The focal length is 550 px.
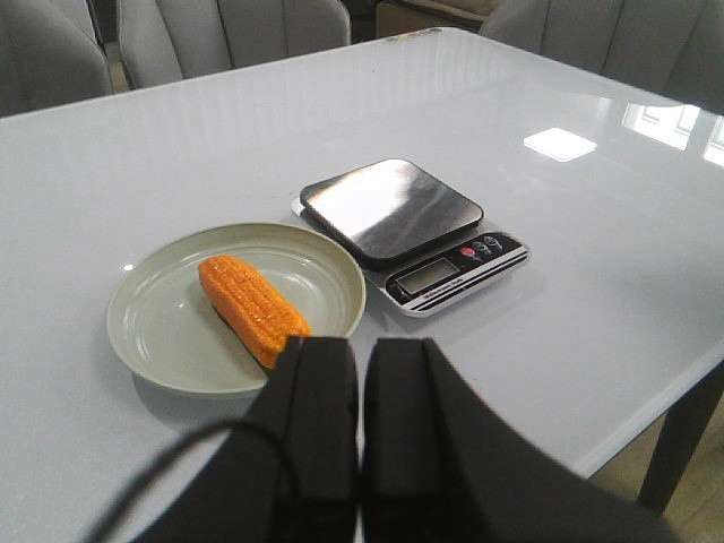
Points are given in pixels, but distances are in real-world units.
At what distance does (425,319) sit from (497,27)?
81.3cm

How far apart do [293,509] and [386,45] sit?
1.05 meters

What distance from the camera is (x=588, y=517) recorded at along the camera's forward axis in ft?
0.20

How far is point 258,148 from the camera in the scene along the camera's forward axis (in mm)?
700

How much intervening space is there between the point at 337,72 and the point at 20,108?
1.828 feet

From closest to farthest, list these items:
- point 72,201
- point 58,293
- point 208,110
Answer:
1. point 58,293
2. point 72,201
3. point 208,110

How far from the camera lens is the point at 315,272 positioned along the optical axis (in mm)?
481

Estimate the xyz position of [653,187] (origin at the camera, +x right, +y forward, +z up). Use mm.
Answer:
(328, 631, 67)

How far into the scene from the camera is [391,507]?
76 millimetres

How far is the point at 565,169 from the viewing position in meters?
0.66

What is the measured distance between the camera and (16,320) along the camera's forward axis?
449 millimetres

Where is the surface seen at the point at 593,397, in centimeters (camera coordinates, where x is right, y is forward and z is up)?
(16.3, 39.5, -10.7)

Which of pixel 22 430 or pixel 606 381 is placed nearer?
pixel 22 430

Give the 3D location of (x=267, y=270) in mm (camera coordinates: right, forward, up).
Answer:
(-84, 487, -22)

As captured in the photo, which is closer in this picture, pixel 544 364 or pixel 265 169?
pixel 544 364

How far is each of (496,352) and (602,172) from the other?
0.34m

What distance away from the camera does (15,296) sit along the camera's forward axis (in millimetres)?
472

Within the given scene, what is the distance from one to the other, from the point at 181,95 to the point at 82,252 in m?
0.39

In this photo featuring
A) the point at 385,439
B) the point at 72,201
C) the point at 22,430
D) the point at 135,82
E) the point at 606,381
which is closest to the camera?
the point at 385,439

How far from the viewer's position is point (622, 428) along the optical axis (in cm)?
37.6

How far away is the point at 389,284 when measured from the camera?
0.45 meters

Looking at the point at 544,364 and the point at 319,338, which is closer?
the point at 319,338

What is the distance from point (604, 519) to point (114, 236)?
557mm
